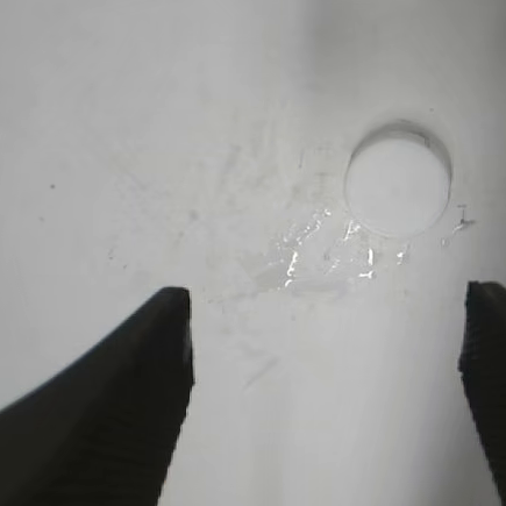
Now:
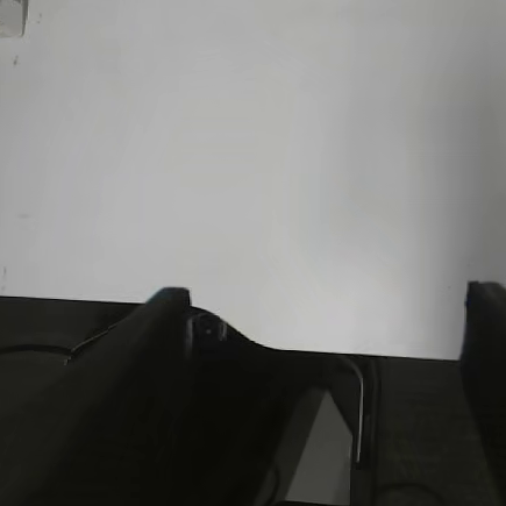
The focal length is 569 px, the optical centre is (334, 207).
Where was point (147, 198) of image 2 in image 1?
hidden
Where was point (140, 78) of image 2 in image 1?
[41, 339]
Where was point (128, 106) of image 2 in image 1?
[32, 370]
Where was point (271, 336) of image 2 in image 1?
out of view
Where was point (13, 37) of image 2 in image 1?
out of view
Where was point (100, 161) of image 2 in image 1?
hidden
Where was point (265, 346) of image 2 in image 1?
out of view
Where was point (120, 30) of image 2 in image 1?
[2, 276]
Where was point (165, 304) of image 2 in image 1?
on the gripper
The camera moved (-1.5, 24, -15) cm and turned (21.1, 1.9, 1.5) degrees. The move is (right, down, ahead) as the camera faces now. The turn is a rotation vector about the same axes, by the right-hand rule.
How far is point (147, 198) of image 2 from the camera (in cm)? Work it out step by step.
In image 1: hidden, so can't triangulate
Depth by eye ≈ 37.1 cm
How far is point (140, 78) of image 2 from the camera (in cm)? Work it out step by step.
In image 1: (41, 339)
Lens distortion: small
Corrected for the turn = (41, 339) rotated by (-21.1, -1.9, -1.5) degrees = (-33, 609)
Shift in y = 609 - 78 = 531 px
Pixels from centre = 609 - 207 = 402 px
Depth = (focal length · move down - pixels from centre · move ahead) / shift = (569 · 24 - 402 · (-15)) / 531 = (13656 - (-6030)) / 531 = 19686 / 531 = 37.1 cm
